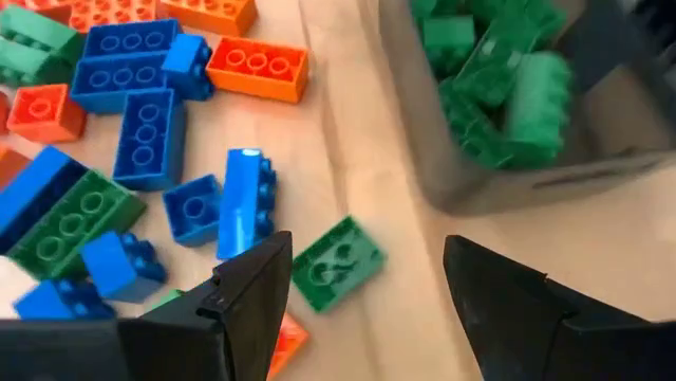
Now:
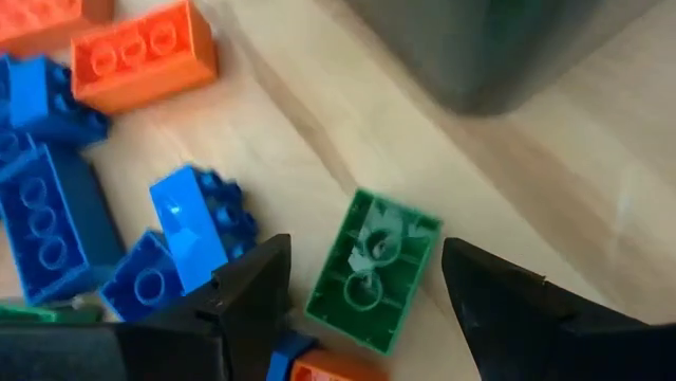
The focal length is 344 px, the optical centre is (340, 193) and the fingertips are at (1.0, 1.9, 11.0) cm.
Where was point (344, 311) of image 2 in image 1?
[305, 280]
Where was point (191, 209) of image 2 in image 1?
[248, 178]
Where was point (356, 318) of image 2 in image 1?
[310, 287]
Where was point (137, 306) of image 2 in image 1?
[179, 216]
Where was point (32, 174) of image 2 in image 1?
[154, 101]
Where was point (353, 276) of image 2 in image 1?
[320, 262]
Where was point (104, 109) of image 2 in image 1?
[215, 84]
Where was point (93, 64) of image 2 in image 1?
[227, 55]
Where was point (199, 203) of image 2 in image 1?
[254, 177]
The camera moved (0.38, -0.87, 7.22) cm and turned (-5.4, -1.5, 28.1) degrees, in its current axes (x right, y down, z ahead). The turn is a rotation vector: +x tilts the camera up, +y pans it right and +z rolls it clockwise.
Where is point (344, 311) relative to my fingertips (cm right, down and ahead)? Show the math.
In image 1: (305, 280)
Lens distortion: small
With the camera's turn undone = (305, 280) rotated by (5.4, 1.5, -28.1) degrees = (351, 251)
Disparity in y = 251 − 311 = -60 px
Pixels from centre = 251 − 193 = 58 px
Depth = (focal length × move down − pixels from centre × move ahead) ÷ disparity = (344 × (-0.87) − 58 × 7.22) ÷ (-60) = (-299.28 − 418.76) ÷ (-60) = -718.04 ÷ (-60) = 12.0 cm
Right of the camera = (x − centre x) × depth ÷ focal length = (344 − 340) × 12.0 ÷ 344 = 0.1 cm
Down from the camera = (y − centre y) × depth ÷ focal length = (311 − 193) × 12.0 ÷ 344 = 4.1 cm
From the fingertips = (right, down, depth) − fingertips = (0.1, 4.1, 12.0) − (1.0, 1.9, 11.0) = (-0.9, 2.2, 1.0) cm
Between the fingers? no
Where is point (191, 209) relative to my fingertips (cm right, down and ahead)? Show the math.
In image 1: (248, 178)
Lens distortion: small
With the camera's turn undone = (248, 178) rotated by (5.4, 1.5, -28.1) degrees = (253, 190)
Disparity in x = 253 − 191 = 62 px
Pixels from centre = 253 − 340 = -87 px
Depth = (focal length × move right − pixels from centre × move ahead) ÷ disparity = (344 × 0.38 − (-87) × 7.22) ÷ 62 = (130.72 − (-628.14)) ÷ 62 = 758.86 ÷ 62 = 12.2 cm
Right of the camera = (x − centre x) × depth ÷ focal length = (191 − 340) × 12.2 ÷ 344 = -5.3 cm
Down from the camera = (y − centre y) × depth ÷ focal length = (209 − 193) × 12.2 ÷ 344 = 0.6 cm
From the fingertips = (right, down, depth) − fingertips = (-5.3, 0.6, 12.2) − (1.0, 1.9, 11.0) = (-6.3, -1.3, 1.2) cm
Between the fingers? no
